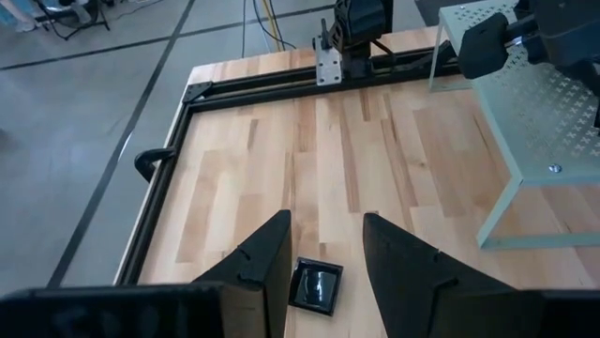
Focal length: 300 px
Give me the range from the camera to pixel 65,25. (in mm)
3642 millimeters
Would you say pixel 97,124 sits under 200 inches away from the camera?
yep
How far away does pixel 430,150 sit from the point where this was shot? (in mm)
489 millimeters
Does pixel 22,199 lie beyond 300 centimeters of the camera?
nope
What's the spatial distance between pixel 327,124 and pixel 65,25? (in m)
4.562 meters
